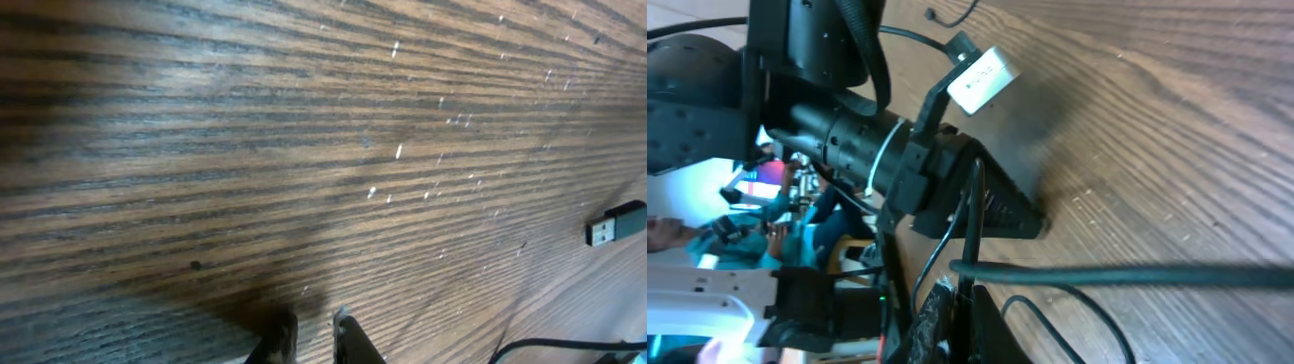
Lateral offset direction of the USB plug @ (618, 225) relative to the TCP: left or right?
right
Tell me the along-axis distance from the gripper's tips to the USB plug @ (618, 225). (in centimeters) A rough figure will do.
9
